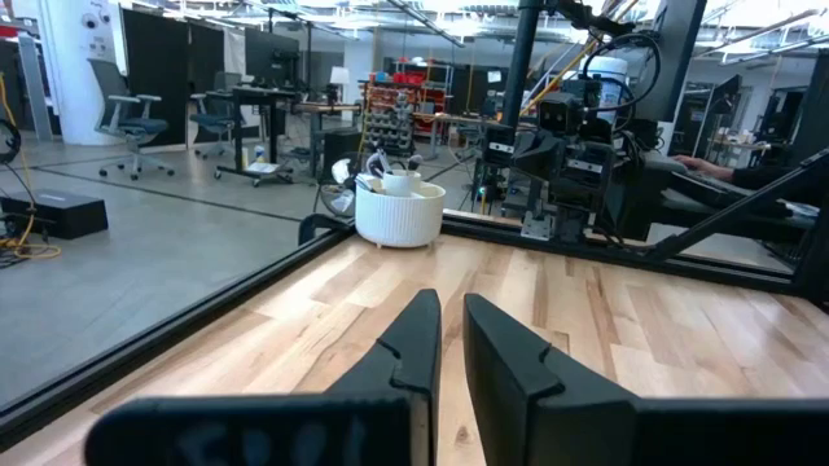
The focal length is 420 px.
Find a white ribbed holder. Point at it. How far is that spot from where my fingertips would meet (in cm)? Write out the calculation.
Where the fingertips would meet: pixel (457, 310), depth ~ 11.0 cm
White ribbed holder: pixel (398, 220), depth ~ 49.9 cm
Ahead = object depth - fingertip depth = 49.9 - 11.0 = 38.9 cm
Right of the fingertips ~ -3.4 cm
Down from the fingertips ~ -3.8 cm
Distance = sqrt(ahead**2 + right**2 + down**2) = sqrt(38.9**2 + (-3.4)**2 + (-3.8)**2) = 39.2 cm
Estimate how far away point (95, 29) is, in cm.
355.4
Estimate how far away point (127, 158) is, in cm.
337.6
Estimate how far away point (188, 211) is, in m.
2.55
